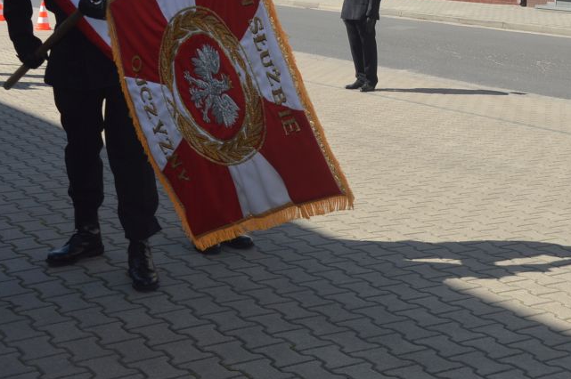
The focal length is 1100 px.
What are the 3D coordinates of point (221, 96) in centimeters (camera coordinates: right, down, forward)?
(-33, -47, 559)

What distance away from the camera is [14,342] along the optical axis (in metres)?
4.89

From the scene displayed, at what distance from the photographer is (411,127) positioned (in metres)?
10.4

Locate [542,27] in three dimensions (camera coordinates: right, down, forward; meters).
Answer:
(4.98, -3.15, 20.89)

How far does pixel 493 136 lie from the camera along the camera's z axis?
9908 mm

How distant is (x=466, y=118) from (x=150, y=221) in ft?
19.3

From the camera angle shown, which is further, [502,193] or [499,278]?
[502,193]

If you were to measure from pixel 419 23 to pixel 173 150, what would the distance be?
17.5 metres

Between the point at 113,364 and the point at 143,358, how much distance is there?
5.1 inches

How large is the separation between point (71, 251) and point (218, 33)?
4.71ft

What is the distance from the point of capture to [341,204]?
19.1ft

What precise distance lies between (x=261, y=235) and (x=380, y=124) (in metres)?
4.13

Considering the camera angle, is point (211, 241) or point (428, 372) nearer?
point (428, 372)

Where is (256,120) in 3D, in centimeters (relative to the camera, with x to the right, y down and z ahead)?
(-15, -36, 567)

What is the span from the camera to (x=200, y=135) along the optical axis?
5526 millimetres

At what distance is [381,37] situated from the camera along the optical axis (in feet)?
62.7

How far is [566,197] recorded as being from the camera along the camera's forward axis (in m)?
7.54

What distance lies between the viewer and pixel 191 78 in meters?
5.51

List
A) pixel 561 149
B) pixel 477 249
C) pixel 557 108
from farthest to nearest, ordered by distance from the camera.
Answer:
pixel 557 108
pixel 561 149
pixel 477 249

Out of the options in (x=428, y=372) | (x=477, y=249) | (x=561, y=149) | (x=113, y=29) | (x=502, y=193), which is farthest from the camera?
(x=561, y=149)

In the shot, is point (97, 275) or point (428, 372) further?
point (97, 275)

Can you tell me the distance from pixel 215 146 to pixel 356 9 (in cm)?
726

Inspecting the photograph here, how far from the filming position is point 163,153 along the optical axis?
541 centimetres
